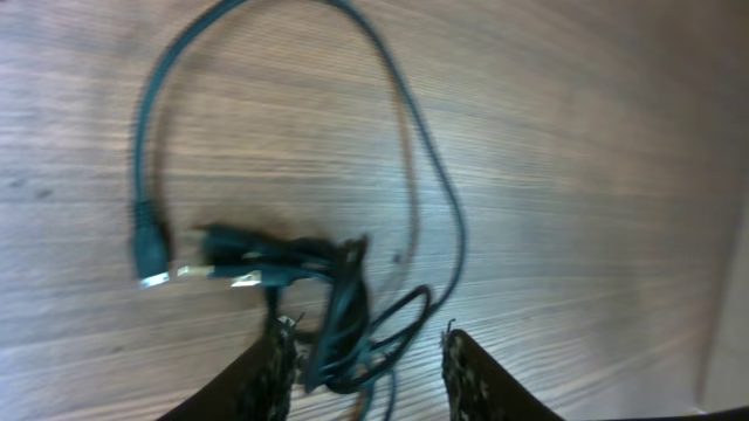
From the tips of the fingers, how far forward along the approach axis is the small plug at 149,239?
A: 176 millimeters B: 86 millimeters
B
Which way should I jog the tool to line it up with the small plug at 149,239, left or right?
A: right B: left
B
